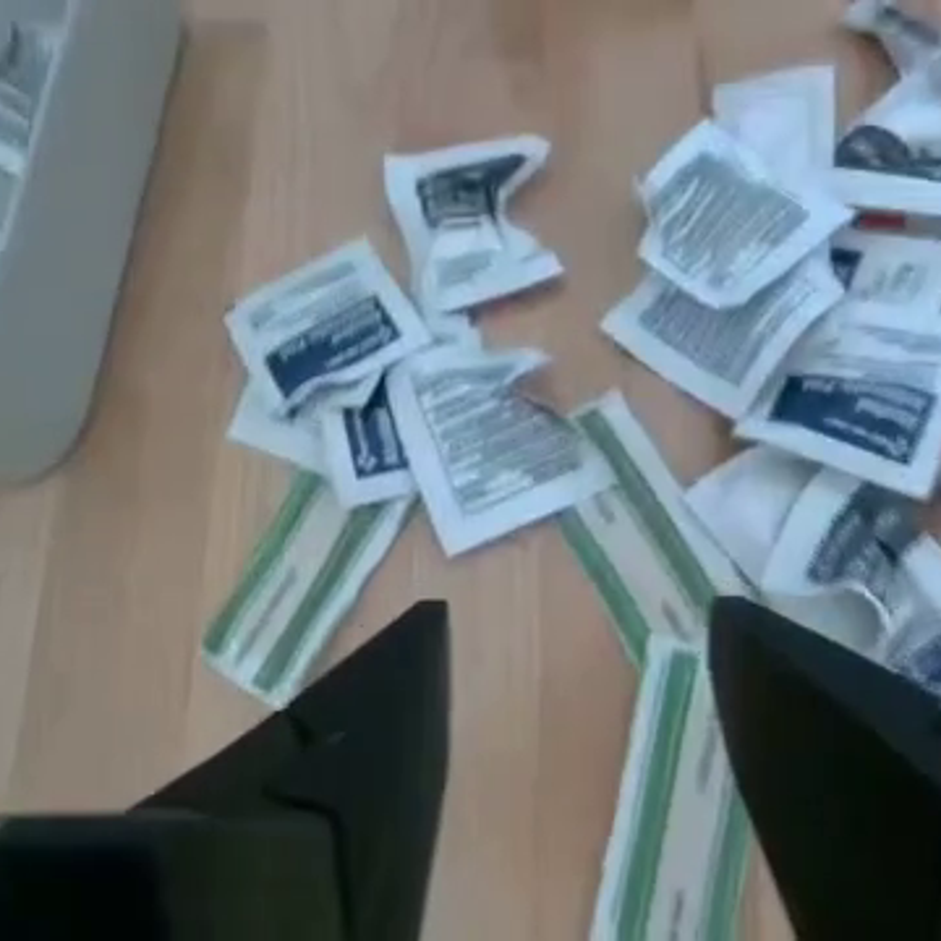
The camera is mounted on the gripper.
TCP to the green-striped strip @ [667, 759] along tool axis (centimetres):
6.9
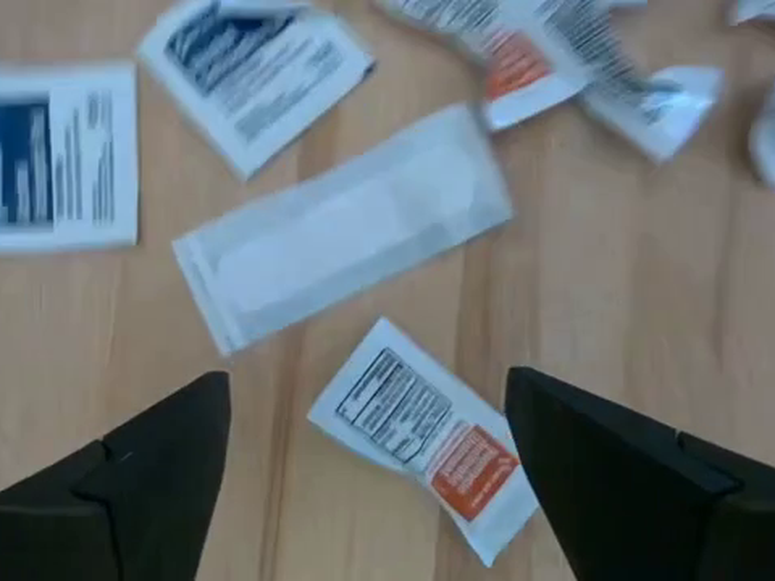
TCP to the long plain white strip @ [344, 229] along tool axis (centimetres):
4.3
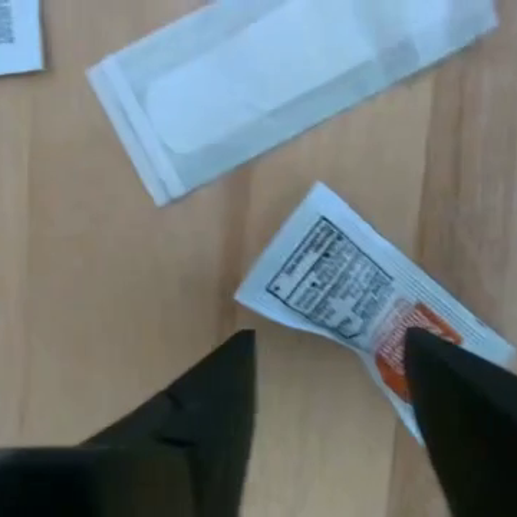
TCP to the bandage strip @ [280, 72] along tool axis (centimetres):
1.6
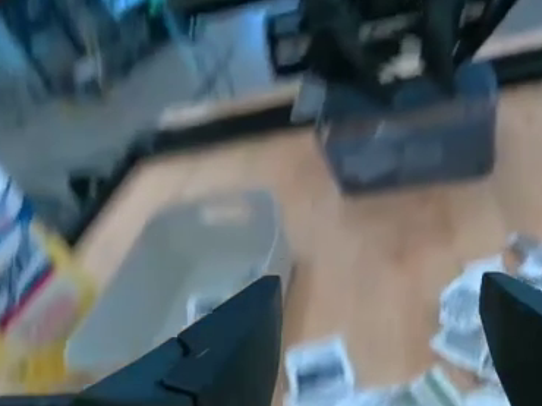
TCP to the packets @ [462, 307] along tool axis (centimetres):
22.9
